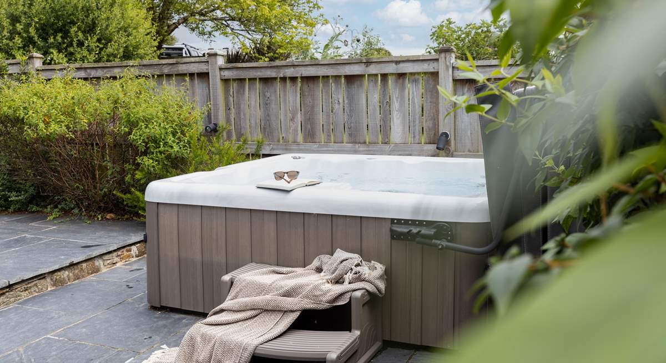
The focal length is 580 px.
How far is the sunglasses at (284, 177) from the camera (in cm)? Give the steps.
Edges: (273, 175), (299, 173)
Actual span ≈ 12.4 cm
Apparent span = √((299 - 273)² + (175 - 173)²) = 26 px
Depth = focal length · actual span / apparent span = 580 · 12.4 / 26 = 276.6 cm
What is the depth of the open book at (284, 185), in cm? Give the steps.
Edges: (256, 185), (321, 182)
Actual span ≈ 30.2 cm
Apparent span = √((321 - 256)² + (185 - 182)²) = 65 px
Depth = focal length · actual span / apparent span = 580 · 30.2 / 65 = 269.5 cm
